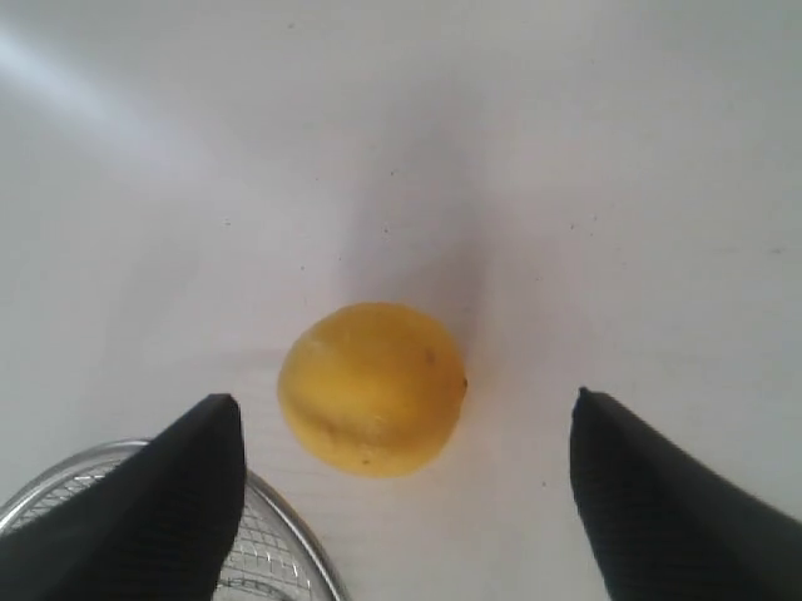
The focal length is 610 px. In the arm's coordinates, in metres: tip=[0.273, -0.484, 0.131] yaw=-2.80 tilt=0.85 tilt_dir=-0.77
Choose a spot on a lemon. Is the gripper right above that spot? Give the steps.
Lemon: at (372, 390)
Where the gripper would land: (540, 474)
Offset right in the image ~ -0.032 m
Offset up in the image ~ 0.020 m
Image right, in the arm's axes = (cos(yaw), sin(yaw)) = (cos(-2.80), sin(-2.80)) = (-0.942, -0.335)
Image up, in the arm's axes = (-sin(yaw), cos(yaw)) = (0.335, -0.942)
Move = offset right * image right + offset up * image up = -0.032 * (-0.942, -0.335) + 0.020 * (0.335, -0.942) = (0.037, -0.008) m
Goal = tip + move = (0.273, -0.484) + (0.037, -0.008) = (0.310, -0.492) m
Length of the move = sqrt(0.037**2 + (-0.008)**2) = 0.038 m
Lined up (within 0.02 m)? 0.038 >= 0.02, so no
